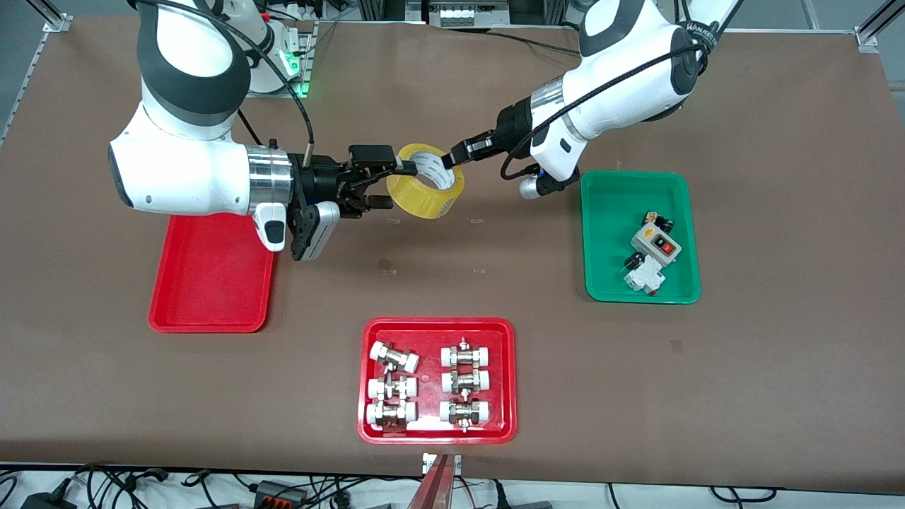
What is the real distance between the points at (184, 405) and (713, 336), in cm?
119.0
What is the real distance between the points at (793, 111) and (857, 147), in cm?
17.9
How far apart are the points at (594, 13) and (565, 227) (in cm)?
64.4
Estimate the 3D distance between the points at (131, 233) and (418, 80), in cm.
82.9
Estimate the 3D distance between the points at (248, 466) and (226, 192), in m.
0.699
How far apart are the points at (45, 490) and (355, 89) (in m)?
1.158
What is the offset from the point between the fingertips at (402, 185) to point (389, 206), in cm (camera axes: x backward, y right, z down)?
-2.6, -2.4, 2.9
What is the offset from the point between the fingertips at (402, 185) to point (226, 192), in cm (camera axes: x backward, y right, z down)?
16.6, -18.4, 3.3
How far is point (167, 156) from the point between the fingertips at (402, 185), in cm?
30.5
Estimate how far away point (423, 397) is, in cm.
101.0
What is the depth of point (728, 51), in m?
1.321
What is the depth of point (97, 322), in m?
1.069
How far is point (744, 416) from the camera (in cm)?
99.8
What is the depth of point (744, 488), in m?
0.952
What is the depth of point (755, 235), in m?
1.137
